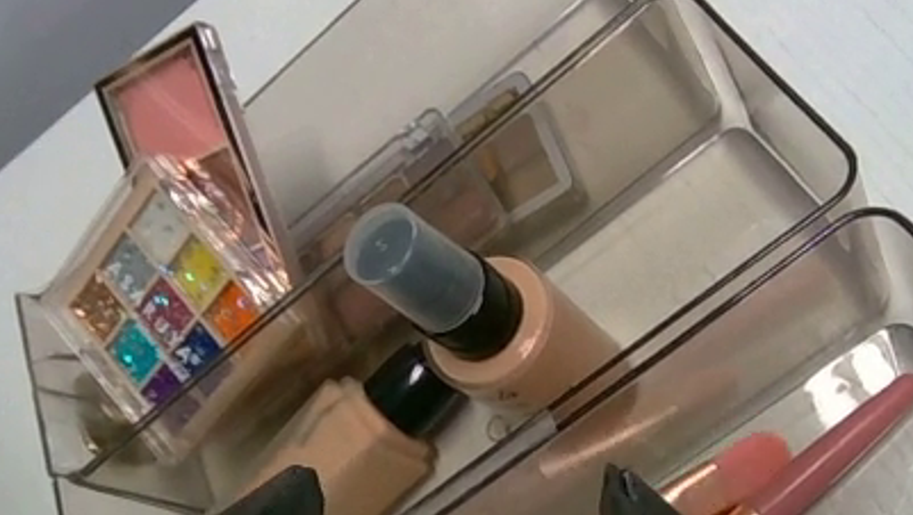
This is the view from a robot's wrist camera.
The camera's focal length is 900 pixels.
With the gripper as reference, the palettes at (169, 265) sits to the left.
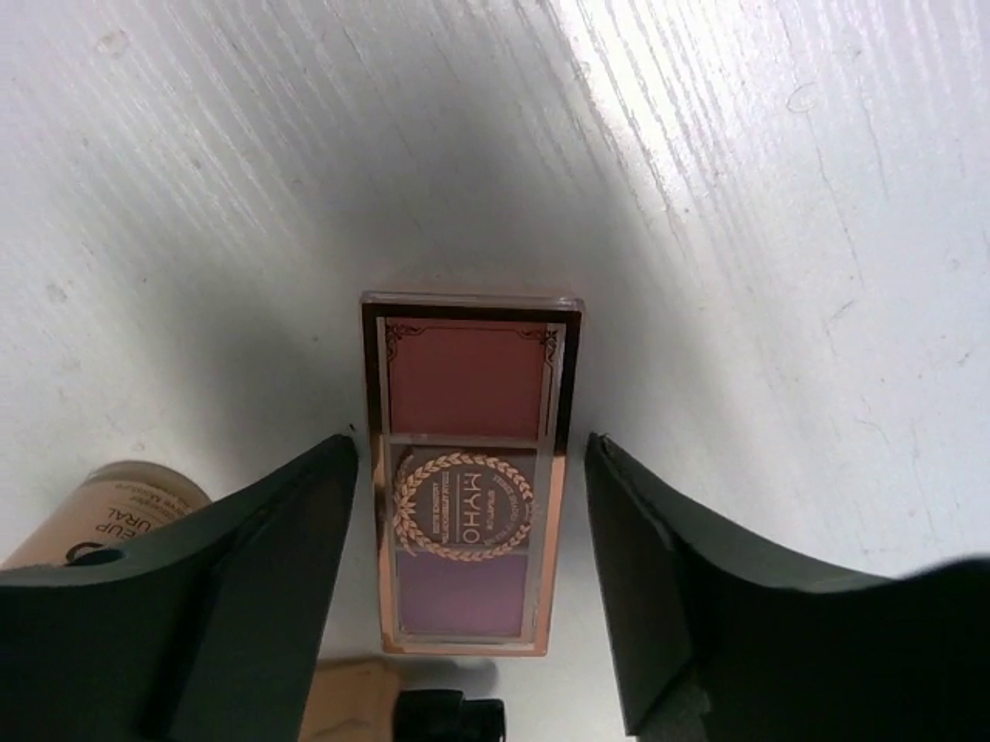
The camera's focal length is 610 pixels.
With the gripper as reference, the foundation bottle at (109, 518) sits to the left.
